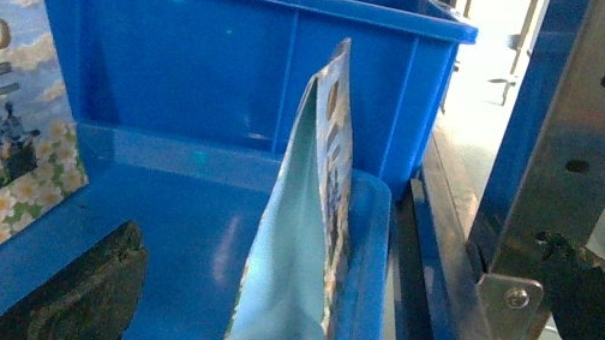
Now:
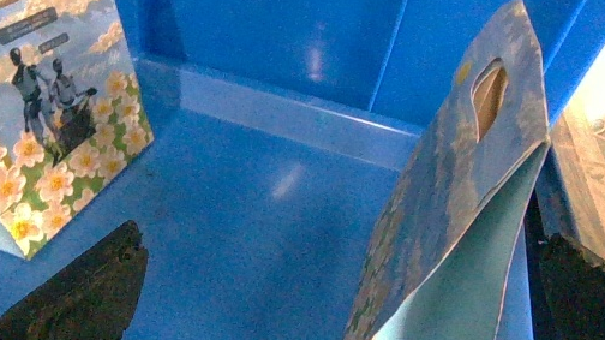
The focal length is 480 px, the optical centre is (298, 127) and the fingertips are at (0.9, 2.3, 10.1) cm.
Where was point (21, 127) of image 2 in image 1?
out of view
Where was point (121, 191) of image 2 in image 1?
[57, 219]
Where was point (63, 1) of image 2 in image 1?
[17, 59]
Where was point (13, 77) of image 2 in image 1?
out of view
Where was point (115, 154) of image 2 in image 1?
[53, 188]
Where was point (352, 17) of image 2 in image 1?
[253, 78]
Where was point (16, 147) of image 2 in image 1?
out of view
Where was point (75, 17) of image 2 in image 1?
[26, 72]
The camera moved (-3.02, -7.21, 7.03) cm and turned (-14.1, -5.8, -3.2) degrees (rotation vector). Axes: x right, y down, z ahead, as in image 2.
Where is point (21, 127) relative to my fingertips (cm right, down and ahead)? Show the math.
In image 1: out of view, so can't triangulate
Depth ~ 24.3 cm
Right of the camera ~ -14.2 cm
Down from the camera ~ 0.0 cm
From the fingertips = (right, down, depth) - fingertips = (-14.2, 0.0, 24.3) - (0.9, 2.3, 10.1) = (-15.1, -2.3, 14.2) cm
Would the fingertips close on that exact spot? no
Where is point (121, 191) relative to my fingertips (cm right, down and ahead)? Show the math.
In image 1: (57, 219)
Lens distortion: small
With the camera's turn undone = (57, 219) rotated by (14.1, 5.8, 3.2) degrees = (117, 87)
Disparity in y = 87 - 191 = -104 px
Pixels from centre = 87 - 127 = -40 px
Depth = (focal length * move down - pixels from centre * move ahead) / disparity = (480 * (-7.21) - (-40) * 7.03) / (-104) = (-3460.8 - (-281.2)) / (-104) = -3179.6 / (-104) = 30.6 cm
Right of the camera = (x - centre x) * depth / focal length = (121 - 298) * 30.6 / 480 = -11.3 cm
Down from the camera = (y - centre y) * depth / focal length = (191 - 127) * 30.6 / 480 = 4.1 cm
From the fingertips = (right, down, depth) - fingertips = (-11.3, 4.1, 30.6) - (0.9, 2.3, 10.1) = (-12.2, 1.8, 20.5) cm
Would the fingertips close on that exact spot? no
